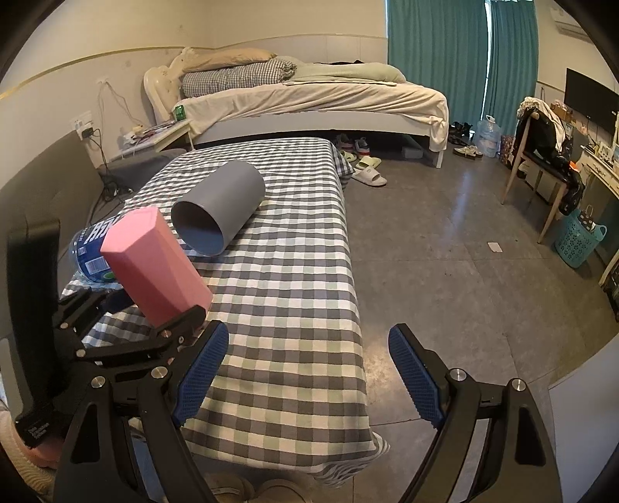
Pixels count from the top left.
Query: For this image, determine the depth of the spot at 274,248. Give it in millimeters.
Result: 244 millimeters
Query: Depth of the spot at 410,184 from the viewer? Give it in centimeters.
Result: 135.3 centimeters
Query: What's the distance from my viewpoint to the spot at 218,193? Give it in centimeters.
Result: 21.3 centimeters
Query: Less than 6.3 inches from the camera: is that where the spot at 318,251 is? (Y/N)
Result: N
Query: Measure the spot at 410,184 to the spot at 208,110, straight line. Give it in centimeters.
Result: 144.7 centimeters
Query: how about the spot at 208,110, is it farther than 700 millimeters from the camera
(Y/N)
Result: Y
